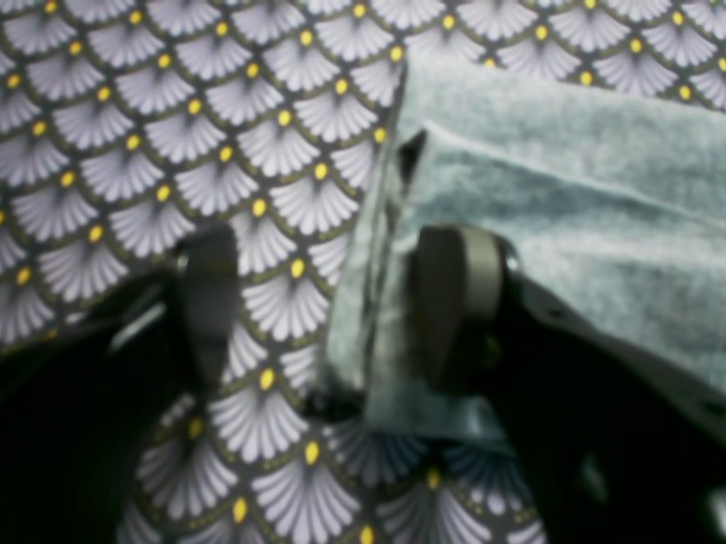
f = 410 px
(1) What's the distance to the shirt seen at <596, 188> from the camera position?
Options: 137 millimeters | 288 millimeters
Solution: 137 millimeters
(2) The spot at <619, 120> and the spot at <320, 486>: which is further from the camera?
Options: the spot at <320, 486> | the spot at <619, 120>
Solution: the spot at <619, 120>
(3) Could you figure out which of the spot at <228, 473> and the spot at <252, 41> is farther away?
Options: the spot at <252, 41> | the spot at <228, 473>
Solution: the spot at <252, 41>
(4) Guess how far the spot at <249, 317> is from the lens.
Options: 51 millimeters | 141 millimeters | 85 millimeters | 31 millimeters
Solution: 141 millimeters
